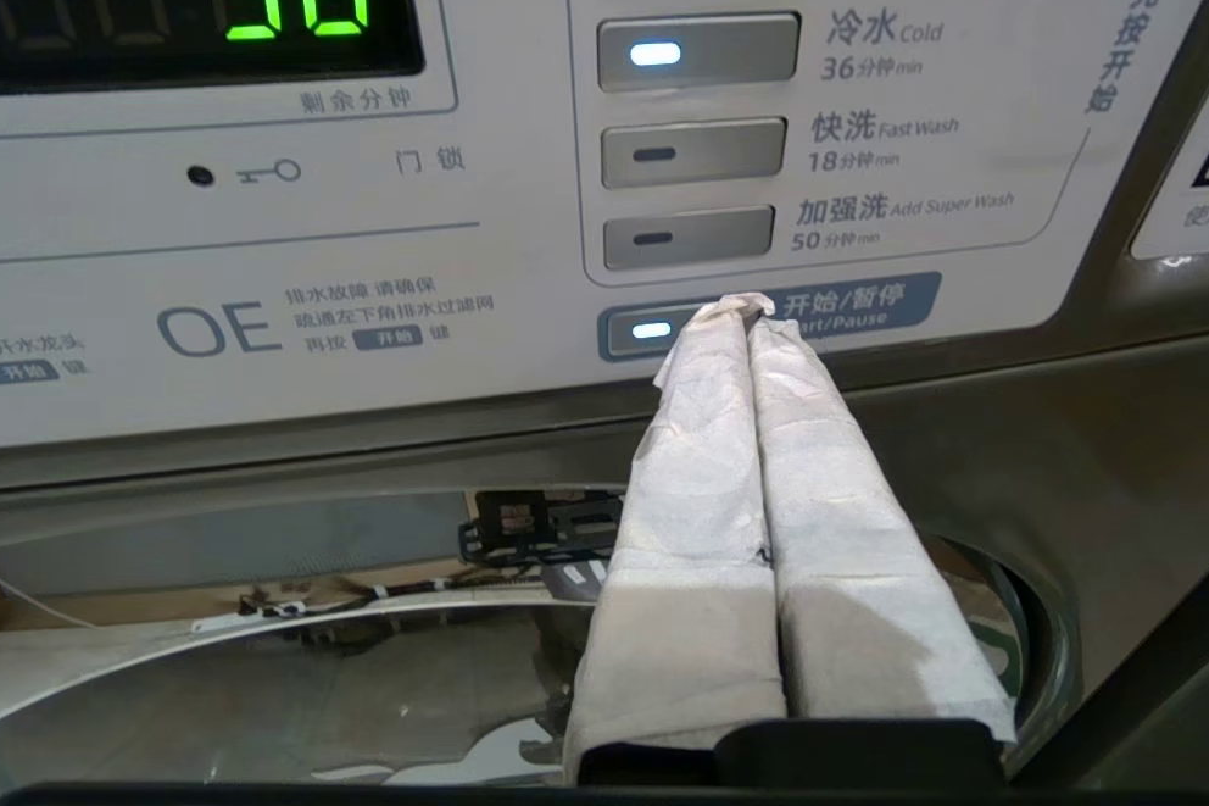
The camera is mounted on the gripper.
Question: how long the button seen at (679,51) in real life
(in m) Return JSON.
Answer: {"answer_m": 0.025}

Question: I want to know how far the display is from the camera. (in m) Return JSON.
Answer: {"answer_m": 0.089}

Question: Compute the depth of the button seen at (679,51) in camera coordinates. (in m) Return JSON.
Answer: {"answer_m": 0.100}

